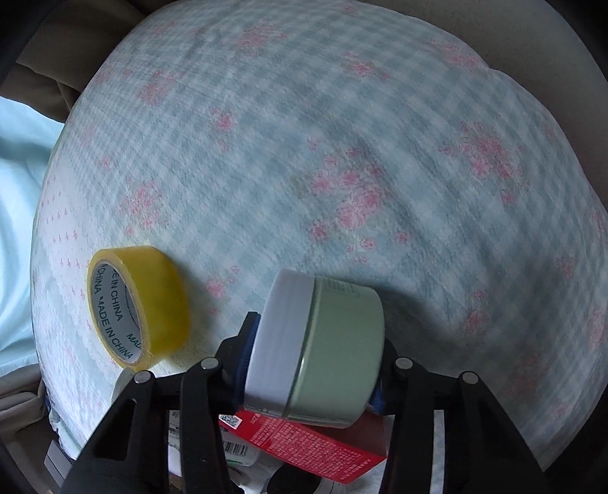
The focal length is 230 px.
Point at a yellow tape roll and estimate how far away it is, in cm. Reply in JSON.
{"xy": [140, 304], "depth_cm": 11.3}
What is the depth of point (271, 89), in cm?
12.2
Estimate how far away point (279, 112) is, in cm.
12.2
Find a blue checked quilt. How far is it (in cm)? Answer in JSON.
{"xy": [341, 152], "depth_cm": 11.6}
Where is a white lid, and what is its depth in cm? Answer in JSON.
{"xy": [280, 345], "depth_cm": 7.5}
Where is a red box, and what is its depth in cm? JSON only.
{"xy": [304, 448], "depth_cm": 10.1}
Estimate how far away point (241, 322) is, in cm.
14.0
